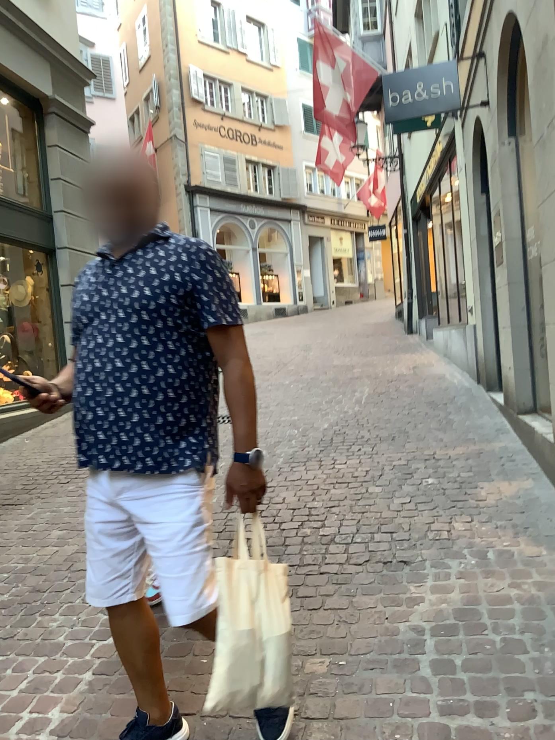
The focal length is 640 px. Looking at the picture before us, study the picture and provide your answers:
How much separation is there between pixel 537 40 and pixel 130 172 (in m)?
2.37

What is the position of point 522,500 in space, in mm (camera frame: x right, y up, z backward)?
(1314, -702, -3423)

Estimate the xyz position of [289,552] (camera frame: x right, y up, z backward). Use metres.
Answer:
(0.06, -0.88, -3.10)

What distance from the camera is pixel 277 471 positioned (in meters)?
4.47

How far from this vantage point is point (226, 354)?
1.69 m

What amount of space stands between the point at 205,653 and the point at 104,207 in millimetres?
1551

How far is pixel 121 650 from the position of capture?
1818 millimetres

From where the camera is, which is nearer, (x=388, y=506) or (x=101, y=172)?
(x=101, y=172)

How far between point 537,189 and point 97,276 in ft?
8.19

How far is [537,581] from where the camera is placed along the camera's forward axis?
2543 millimetres

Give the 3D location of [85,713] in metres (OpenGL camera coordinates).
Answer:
(-0.61, -1.09, -2.04)

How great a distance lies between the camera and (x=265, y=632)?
1508mm

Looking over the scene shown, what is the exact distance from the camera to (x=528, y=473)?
12.6ft

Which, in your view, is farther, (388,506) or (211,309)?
(388,506)

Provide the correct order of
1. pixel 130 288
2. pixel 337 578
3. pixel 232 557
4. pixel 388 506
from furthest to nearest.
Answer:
pixel 388 506
pixel 337 578
pixel 130 288
pixel 232 557

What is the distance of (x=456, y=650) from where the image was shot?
2.14 metres

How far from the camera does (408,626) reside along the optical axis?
7.58 ft

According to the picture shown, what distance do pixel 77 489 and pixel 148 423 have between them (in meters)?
3.09

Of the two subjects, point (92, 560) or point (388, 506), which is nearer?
point (92, 560)

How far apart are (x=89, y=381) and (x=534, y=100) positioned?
272cm

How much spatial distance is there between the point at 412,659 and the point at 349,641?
237mm

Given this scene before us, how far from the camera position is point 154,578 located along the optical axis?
179cm

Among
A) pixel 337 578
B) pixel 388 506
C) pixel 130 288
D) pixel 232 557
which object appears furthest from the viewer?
pixel 388 506
